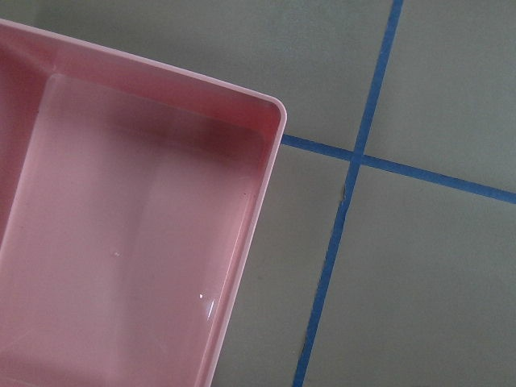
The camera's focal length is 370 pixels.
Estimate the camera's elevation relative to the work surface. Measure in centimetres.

37.1 cm

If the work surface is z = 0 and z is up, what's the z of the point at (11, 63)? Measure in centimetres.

5.0 cm

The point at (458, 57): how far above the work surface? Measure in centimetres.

0.0 cm

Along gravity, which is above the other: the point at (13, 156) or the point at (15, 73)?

the point at (15, 73)

